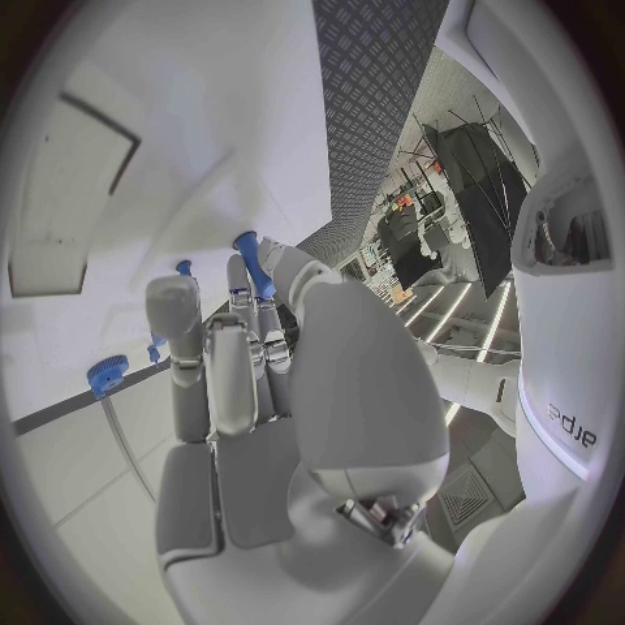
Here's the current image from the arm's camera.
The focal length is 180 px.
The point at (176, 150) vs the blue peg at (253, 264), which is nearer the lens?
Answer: the point at (176, 150)
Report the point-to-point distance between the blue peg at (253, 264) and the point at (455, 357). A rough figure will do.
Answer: approx. 47 cm
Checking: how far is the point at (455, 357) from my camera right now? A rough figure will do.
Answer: approx. 34 cm
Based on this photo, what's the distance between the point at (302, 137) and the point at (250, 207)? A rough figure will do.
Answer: approx. 5 cm
